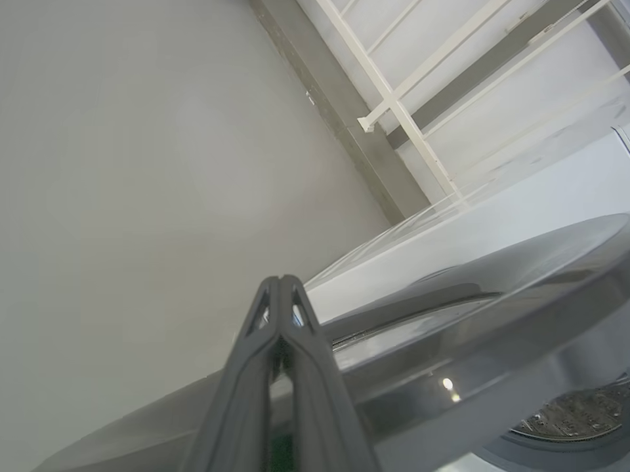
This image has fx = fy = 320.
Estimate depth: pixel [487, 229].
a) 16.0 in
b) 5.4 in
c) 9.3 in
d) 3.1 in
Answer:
a
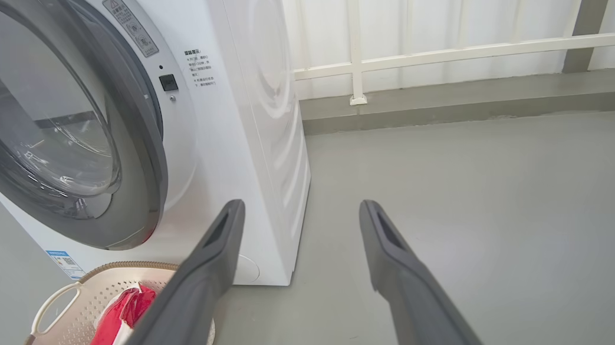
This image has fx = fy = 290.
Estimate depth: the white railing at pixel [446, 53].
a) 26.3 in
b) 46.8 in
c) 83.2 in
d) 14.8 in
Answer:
b
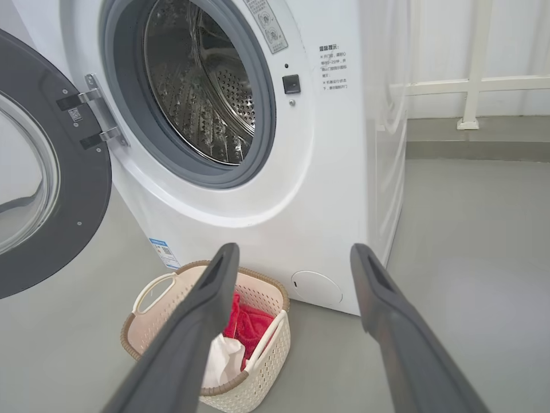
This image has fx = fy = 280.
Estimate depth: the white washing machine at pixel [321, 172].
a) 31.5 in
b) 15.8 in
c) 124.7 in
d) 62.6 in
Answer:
b
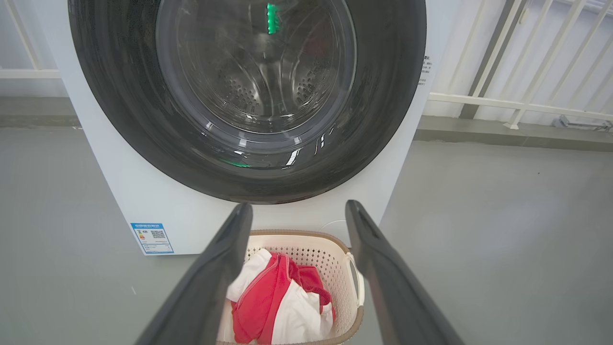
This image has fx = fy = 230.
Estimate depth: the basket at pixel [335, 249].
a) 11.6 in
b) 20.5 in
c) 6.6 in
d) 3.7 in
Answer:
b
